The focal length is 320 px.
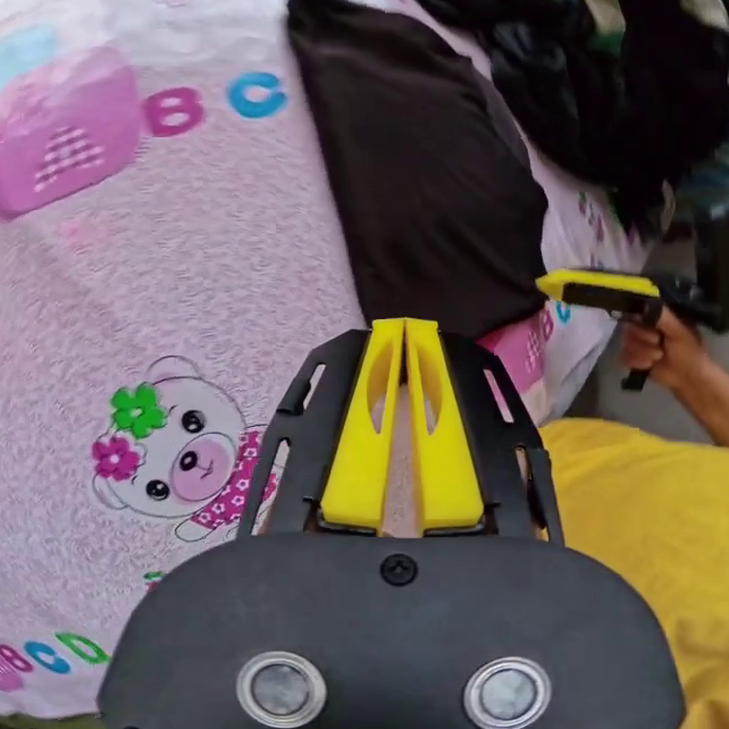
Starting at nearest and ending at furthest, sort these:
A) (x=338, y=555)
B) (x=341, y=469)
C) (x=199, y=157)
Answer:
(x=338, y=555) → (x=341, y=469) → (x=199, y=157)

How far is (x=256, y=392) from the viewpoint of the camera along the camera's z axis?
0.718 feet

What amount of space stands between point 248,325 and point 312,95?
0.633 ft

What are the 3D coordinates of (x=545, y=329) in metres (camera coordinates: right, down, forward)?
(0.249, -0.044, 0.394)

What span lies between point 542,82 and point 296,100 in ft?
1.266

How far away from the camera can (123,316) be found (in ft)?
0.557

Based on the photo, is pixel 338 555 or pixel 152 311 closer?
pixel 338 555

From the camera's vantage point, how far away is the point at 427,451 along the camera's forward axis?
7.7cm

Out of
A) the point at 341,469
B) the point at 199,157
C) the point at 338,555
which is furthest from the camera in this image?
the point at 199,157

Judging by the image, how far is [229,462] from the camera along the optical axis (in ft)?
0.695

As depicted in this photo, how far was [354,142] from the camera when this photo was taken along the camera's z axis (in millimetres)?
215

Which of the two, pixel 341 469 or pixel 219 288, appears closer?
pixel 341 469

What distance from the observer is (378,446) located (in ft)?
0.260

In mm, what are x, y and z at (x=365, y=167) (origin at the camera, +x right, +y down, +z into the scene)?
(-2, -155, 222)

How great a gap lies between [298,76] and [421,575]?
12.56 inches

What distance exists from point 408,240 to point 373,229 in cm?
3.4

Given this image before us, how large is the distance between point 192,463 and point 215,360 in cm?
7.4

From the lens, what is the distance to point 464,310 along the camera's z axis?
28.5 centimetres

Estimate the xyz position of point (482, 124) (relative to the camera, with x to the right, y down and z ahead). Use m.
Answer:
(0.127, -0.263, 0.271)

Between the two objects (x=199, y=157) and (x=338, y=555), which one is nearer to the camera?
(x=338, y=555)

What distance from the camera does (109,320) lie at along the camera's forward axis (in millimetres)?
165

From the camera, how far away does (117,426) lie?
0.173 meters

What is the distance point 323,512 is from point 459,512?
30 mm
